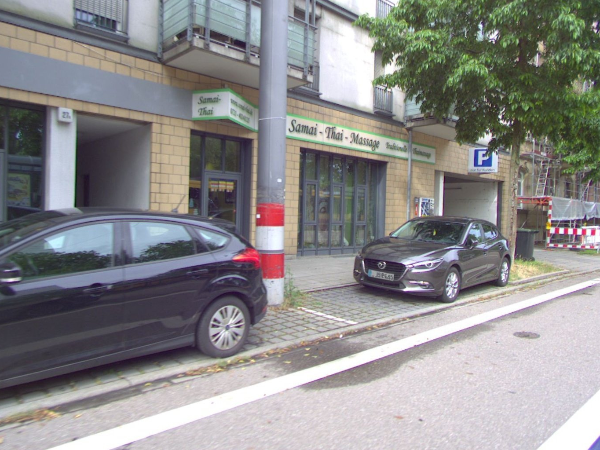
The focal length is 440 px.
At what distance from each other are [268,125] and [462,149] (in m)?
10.5

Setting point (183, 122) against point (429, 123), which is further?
point (429, 123)

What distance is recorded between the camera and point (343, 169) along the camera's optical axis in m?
13.8

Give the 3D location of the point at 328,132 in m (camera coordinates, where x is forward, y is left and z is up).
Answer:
(12.56, -0.80, 2.56)

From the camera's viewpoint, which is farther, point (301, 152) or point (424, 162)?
point (424, 162)

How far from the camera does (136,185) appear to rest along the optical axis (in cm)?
944

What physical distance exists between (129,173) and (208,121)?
2.14 m

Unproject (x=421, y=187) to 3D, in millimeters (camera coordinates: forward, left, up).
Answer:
(16185, -4370, 1304)

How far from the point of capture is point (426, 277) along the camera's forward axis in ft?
24.5

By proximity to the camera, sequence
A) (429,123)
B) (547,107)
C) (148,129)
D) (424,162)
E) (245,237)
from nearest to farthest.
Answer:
(245,237)
(148,129)
(547,107)
(429,123)
(424,162)

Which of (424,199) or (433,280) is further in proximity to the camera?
(424,199)

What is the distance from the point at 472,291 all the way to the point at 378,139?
21.7 ft

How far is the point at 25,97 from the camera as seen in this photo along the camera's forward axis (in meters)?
7.10

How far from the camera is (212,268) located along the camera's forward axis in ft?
14.0

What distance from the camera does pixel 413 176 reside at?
15813 millimetres

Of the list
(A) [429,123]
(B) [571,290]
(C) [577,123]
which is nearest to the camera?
(B) [571,290]

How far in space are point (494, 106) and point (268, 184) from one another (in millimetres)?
7177

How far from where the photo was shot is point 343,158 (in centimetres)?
1377

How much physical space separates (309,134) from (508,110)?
505cm

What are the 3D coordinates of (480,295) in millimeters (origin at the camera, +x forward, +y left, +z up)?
(8518, -3372, -1276)

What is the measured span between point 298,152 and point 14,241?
10.4m

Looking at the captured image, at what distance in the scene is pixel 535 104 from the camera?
11342 mm

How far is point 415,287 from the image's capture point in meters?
7.51
